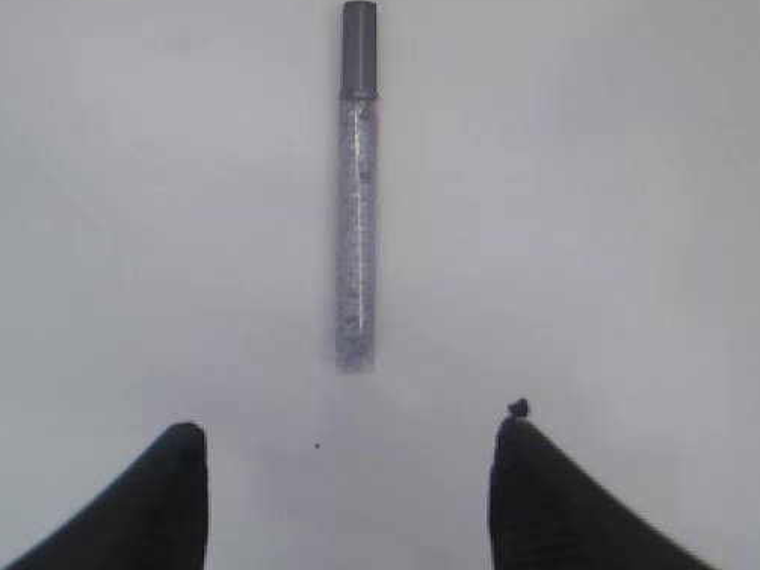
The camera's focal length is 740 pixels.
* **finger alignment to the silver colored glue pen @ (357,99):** 0 cm to the right, 4 cm up.
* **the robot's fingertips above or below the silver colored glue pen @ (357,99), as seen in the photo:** Below.
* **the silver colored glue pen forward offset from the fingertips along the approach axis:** 16 cm.
